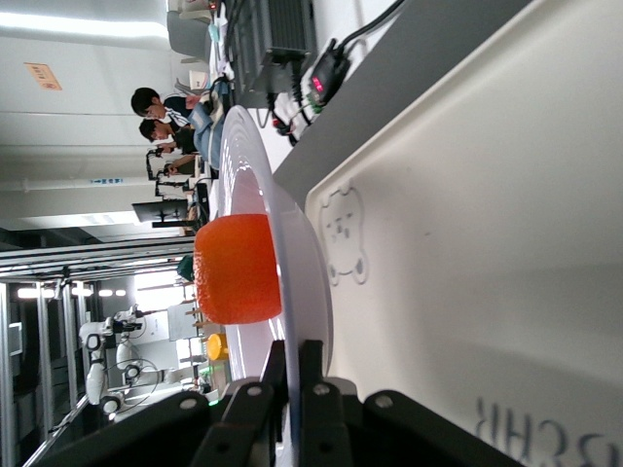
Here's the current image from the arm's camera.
- Which one's further back, the tray at [487, 195] or the plate at [311, 292]?
- The tray.
- Which one's further back, point [573, 23] or the orange at [237, 269]?
- The orange at [237, 269].
- Which one's further back, point [218, 408] or point [273, 338]?
- Point [273, 338].
- Which one's further back, point [317, 89] or point [425, 426]?
- Point [317, 89].
